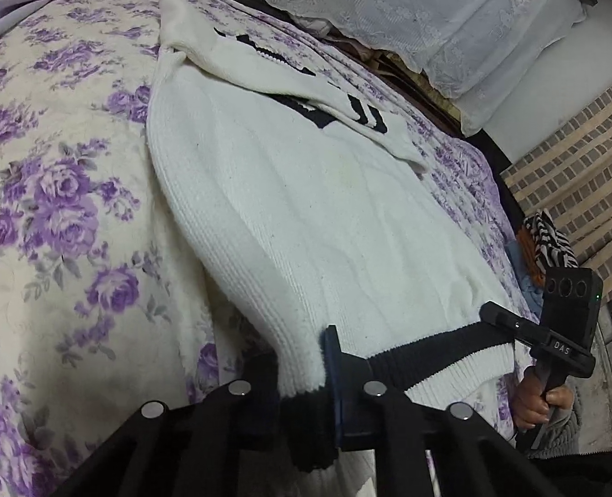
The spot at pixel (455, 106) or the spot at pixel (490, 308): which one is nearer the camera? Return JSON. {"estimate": "spot at pixel (490, 308)"}
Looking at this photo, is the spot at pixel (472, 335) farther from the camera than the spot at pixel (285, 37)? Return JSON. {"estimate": false}
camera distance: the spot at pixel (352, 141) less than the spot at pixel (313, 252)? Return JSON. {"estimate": false}
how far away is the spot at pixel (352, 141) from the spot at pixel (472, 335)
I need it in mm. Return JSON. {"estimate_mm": 231}
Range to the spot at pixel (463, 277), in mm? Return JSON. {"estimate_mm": 255}
